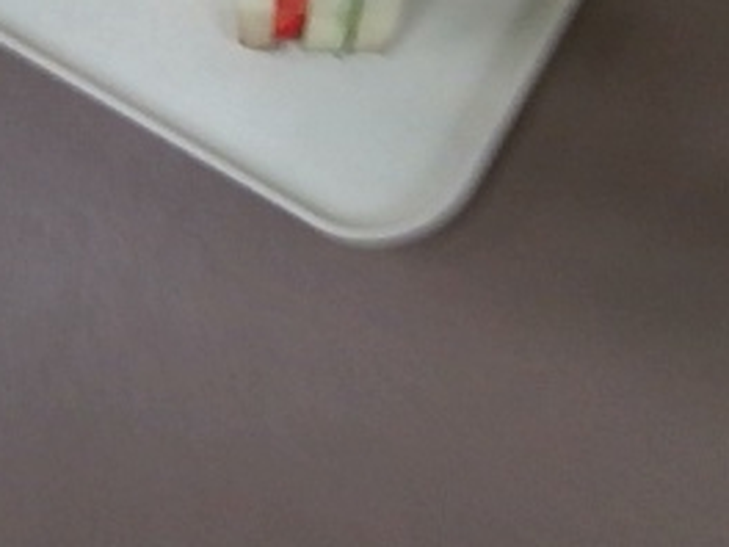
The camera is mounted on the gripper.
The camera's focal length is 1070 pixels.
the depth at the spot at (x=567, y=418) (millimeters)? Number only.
318
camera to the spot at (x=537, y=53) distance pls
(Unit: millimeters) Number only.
316
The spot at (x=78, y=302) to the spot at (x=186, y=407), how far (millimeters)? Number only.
44
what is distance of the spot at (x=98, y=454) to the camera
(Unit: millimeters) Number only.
313
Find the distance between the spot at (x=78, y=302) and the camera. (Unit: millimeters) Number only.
313
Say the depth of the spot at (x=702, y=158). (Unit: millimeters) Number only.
319
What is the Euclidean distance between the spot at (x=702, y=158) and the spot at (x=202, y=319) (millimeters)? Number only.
154
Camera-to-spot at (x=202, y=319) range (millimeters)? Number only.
314
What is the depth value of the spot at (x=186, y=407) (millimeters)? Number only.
314
